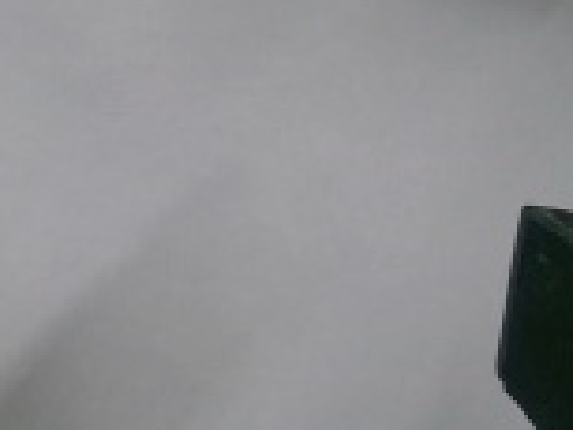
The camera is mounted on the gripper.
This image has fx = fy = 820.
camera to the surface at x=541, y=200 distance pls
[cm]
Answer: 19.9
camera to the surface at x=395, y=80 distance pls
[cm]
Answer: 20.0
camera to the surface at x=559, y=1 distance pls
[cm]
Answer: 23.7
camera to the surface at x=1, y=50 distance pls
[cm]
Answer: 16.2
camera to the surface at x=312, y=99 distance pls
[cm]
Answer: 18.8
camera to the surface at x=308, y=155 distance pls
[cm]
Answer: 18.0
